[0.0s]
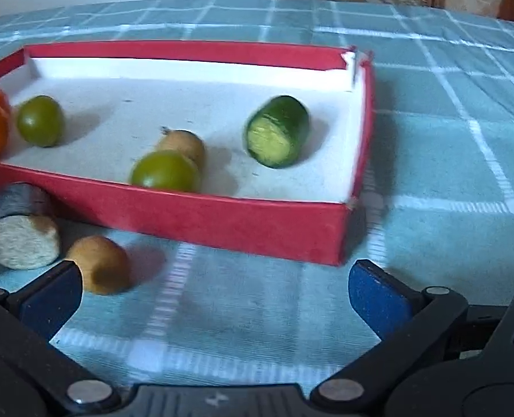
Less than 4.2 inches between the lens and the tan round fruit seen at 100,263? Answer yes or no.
no
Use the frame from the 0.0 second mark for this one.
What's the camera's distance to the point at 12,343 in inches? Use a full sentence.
The z-distance from the camera to the point at 12,343 is 2.6 inches.
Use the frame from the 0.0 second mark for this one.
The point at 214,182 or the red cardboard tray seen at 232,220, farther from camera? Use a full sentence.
When the point at 214,182 and the red cardboard tray seen at 232,220 are compared by camera distance, the farther is the point at 214,182.
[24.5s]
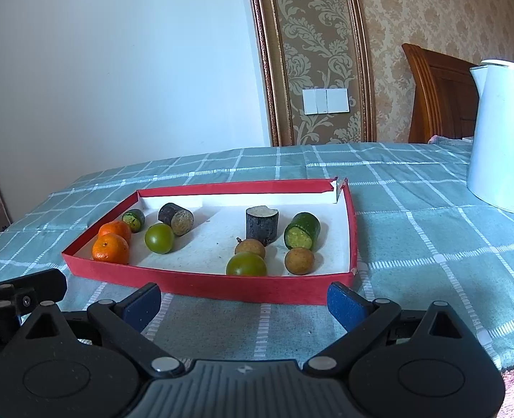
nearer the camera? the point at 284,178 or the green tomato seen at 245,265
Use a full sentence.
Depth-wise, of the point at 284,178 and the green tomato seen at 245,265, the nearer is the green tomato seen at 245,265.
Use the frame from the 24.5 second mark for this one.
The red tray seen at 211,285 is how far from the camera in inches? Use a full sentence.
The range from the camera to the red tray seen at 211,285 is 8.0 inches.
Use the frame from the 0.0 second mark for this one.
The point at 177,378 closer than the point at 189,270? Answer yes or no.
yes
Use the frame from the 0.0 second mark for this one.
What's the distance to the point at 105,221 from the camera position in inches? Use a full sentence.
From where the picture was taken, the point at 105,221 is about 7.8 inches away.
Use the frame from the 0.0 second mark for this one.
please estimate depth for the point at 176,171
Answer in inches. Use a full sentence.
The camera is separated from the point at 176,171 by 7.6 inches.
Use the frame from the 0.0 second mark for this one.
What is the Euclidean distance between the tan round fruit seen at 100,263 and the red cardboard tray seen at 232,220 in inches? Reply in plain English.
Straight-line distance, the tan round fruit seen at 100,263 to the red cardboard tray seen at 232,220: 2.2 inches.
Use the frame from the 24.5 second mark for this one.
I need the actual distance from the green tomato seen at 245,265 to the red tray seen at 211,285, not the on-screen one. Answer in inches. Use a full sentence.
The direct distance between the green tomato seen at 245,265 and the red tray seen at 211,285 works out to 1.3 inches.
